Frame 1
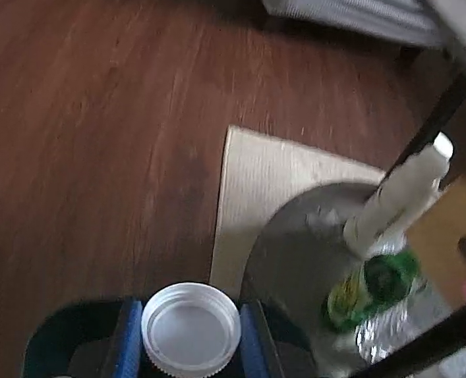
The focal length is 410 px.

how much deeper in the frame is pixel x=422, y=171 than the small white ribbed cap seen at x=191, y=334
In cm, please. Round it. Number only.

34

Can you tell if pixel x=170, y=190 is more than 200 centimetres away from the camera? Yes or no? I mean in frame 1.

No

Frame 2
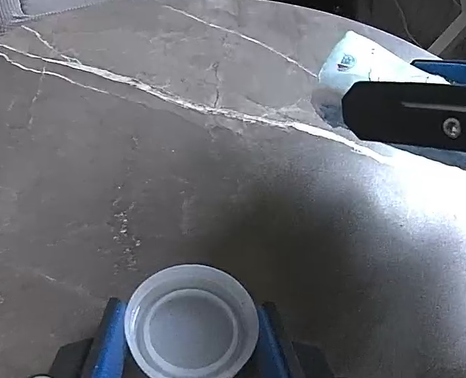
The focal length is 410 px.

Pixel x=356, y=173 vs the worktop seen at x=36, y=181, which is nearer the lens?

worktop seen at x=36, y=181

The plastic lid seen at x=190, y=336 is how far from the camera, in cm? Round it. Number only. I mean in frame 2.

11

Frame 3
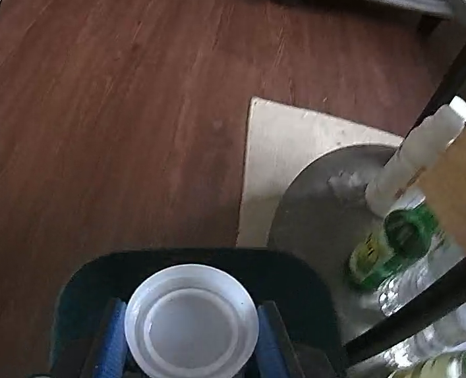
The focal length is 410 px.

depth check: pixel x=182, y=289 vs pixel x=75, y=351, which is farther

pixel x=182, y=289

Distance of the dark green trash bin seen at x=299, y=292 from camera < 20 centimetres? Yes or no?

No

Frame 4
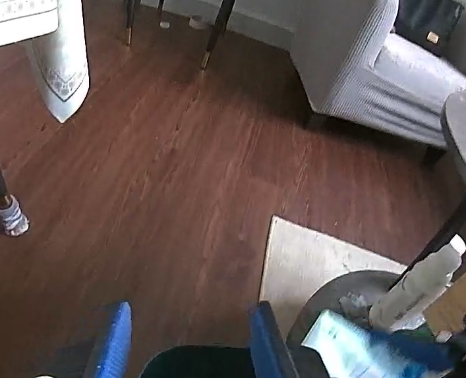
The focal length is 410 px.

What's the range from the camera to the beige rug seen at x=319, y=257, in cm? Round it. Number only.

90

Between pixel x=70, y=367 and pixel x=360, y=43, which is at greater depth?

pixel x=360, y=43

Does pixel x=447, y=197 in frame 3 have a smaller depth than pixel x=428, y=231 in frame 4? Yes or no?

Yes

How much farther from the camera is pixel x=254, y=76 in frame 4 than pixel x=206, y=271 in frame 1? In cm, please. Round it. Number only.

83

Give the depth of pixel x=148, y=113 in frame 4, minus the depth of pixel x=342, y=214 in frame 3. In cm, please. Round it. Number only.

54

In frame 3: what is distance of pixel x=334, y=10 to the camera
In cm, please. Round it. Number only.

116

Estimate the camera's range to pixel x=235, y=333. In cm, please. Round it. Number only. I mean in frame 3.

11

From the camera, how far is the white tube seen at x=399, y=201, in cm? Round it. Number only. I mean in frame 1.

47

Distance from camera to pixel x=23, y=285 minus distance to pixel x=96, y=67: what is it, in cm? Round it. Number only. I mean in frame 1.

-32

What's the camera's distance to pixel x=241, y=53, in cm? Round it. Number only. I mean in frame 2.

24

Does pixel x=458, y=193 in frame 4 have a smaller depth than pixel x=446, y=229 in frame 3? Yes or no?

No

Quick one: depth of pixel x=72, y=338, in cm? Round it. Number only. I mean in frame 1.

30

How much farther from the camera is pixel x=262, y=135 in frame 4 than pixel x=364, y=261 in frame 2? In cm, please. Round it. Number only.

104

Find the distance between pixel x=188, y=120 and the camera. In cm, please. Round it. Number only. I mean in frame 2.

19

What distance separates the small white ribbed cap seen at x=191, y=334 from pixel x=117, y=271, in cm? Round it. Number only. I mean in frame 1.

52

